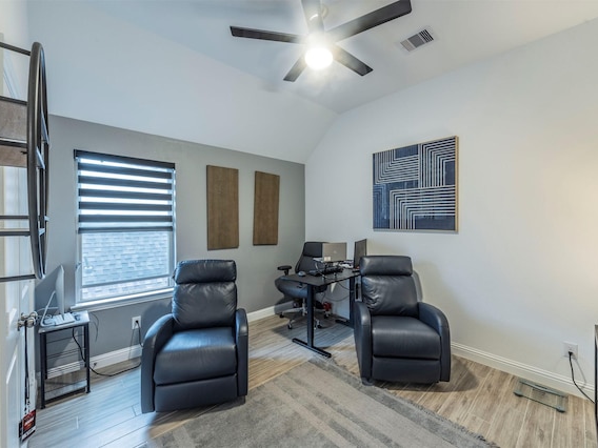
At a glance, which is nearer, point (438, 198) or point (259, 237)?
point (438, 198)

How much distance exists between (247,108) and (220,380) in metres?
2.92

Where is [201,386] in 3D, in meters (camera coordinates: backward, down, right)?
(-1.97, 1.23, -0.73)

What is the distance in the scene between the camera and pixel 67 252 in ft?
8.28

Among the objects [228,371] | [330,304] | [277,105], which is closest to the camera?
[228,371]

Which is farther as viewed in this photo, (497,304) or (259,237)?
(259,237)

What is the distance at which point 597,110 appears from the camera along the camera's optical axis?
6.57 feet

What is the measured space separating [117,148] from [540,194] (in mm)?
4155

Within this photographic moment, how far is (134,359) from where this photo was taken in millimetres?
2825

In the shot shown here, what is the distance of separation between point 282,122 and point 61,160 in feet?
8.01

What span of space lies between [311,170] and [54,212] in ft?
10.7

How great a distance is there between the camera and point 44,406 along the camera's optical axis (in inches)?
82.7

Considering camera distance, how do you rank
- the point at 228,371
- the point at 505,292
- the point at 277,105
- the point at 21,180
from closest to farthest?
1. the point at 21,180
2. the point at 228,371
3. the point at 505,292
4. the point at 277,105

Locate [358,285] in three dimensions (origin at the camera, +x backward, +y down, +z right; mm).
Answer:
(-3550, 853, 836)

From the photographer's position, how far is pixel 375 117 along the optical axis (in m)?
3.45

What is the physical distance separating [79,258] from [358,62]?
317 centimetres

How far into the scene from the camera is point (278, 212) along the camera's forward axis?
13.7 ft

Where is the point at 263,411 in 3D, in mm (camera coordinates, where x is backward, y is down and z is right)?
(-2019, 1461, -267)

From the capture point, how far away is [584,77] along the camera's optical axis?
2049 millimetres

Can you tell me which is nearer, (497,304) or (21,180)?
(21,180)

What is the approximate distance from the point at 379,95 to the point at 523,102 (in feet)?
5.01

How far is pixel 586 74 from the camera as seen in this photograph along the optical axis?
2.04 metres

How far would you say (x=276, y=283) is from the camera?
3.80 metres
